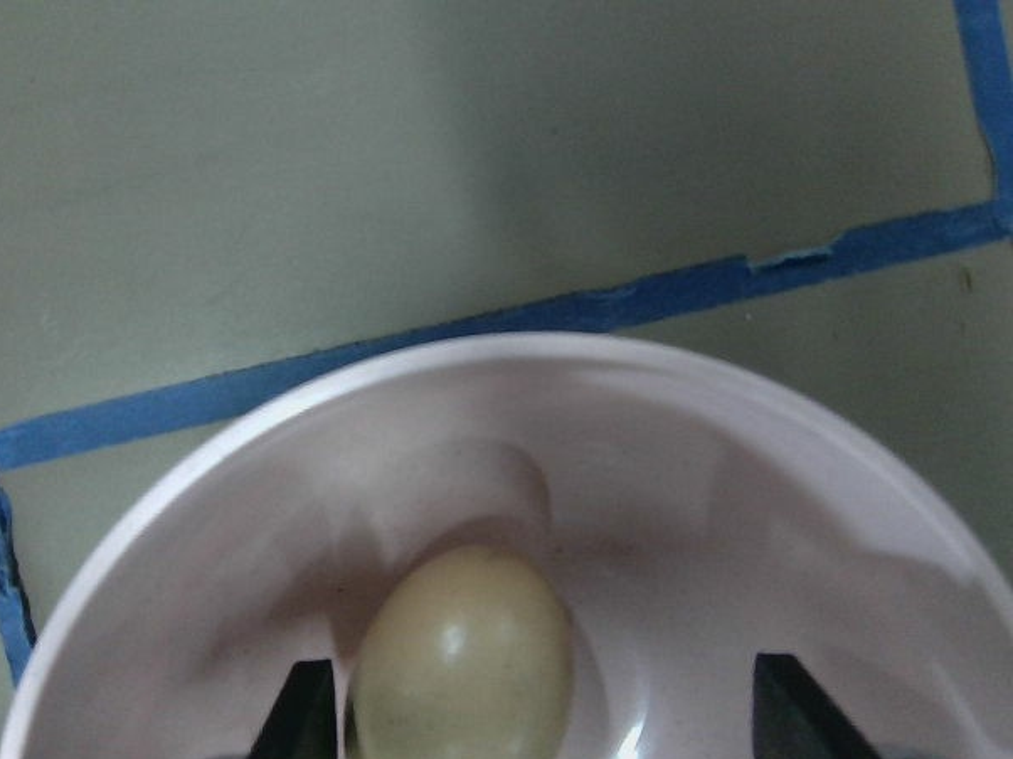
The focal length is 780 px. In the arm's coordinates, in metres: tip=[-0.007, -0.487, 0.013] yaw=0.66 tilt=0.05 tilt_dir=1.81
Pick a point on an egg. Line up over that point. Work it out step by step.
Egg: at (458, 672)
Going straight down, the gripper lands at: (539, 685)
Gap right in the image ≈ -0.016 m
Gap up in the image ≈ 0.011 m
Image right, in the arm's axes = (cos(yaw), sin(yaw)) = (cos(0.66), sin(0.66)) = (0.790, 0.613)
Image up, in the arm's axes = (-sin(yaw), cos(yaw)) = (-0.613, 0.790)
Move = gap right × image right + gap up × image up = -0.016 × (0.790, 0.613) + 0.011 × (-0.613, 0.790) = (-0.019, -0.001) m
Goal = tip + move = (-0.007, -0.487) + (-0.019, -0.001) = (-0.026, -0.488) m
Length of the move = √((-0.019)² + (-0.001)²) = 0.019 m
Lined up already (within 0.02 m)? 0.019 < 0.02, so yes
